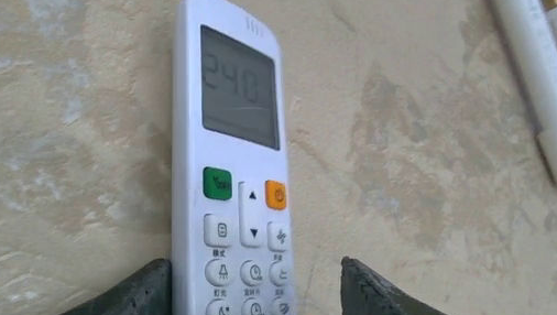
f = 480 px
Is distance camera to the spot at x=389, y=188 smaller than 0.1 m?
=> nope
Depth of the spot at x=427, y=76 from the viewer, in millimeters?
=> 281 mm
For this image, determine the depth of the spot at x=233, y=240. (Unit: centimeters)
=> 14.4 cm
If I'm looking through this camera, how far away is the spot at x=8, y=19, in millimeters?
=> 143 mm
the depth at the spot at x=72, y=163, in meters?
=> 0.143 m
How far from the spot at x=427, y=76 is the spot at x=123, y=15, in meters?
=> 0.179 m
